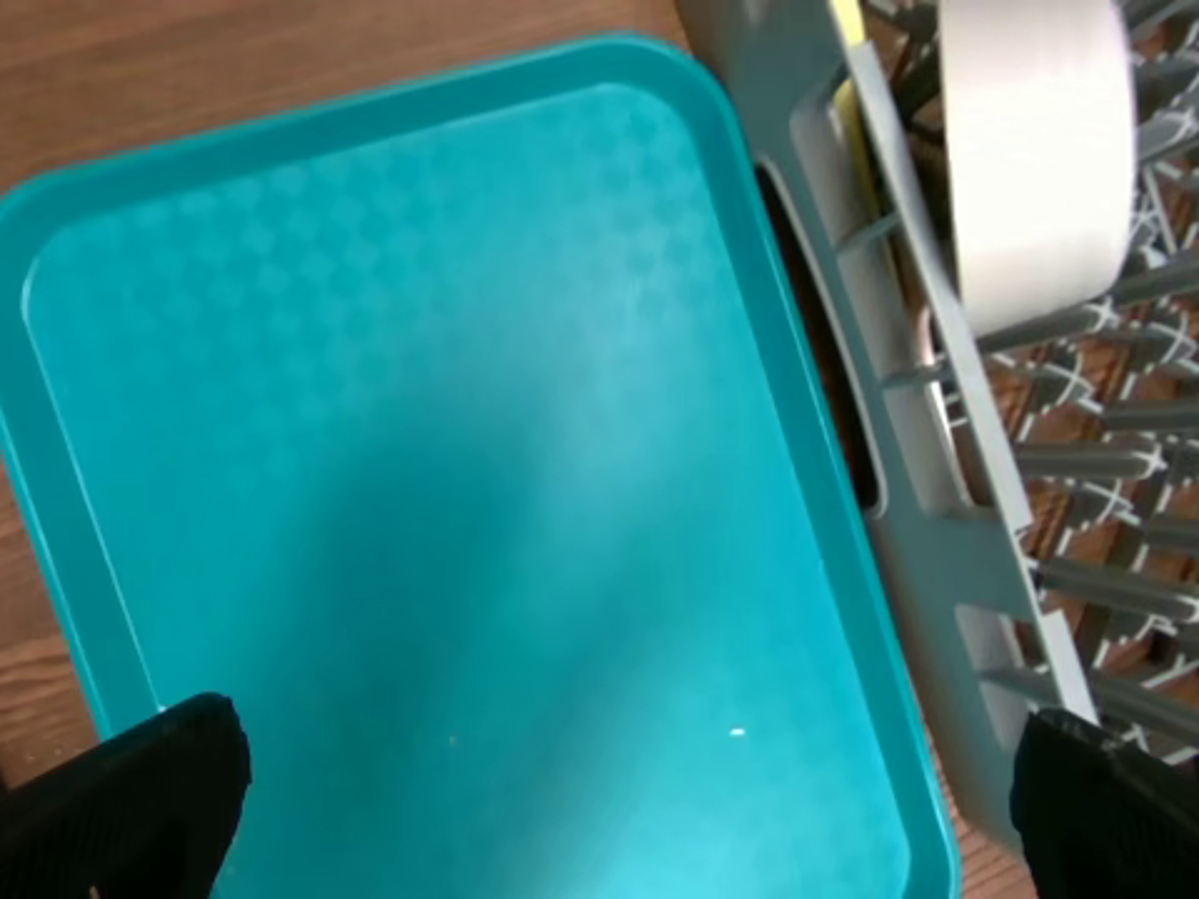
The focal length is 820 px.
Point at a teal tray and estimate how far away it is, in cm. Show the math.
Position in the image: (383, 333)
Edge pixels: (75, 657), (833, 437)
Apparent span = √((833 − 75)² + (657 − 437)²) = 789 px
Real span ≈ 30.1 cm
Depth = focal length × real span ÷ apparent span = 820 × 30.1 ÷ 789 = 31.3 cm
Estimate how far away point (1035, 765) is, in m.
0.091
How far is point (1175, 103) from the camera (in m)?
0.353
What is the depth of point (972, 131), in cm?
22.4
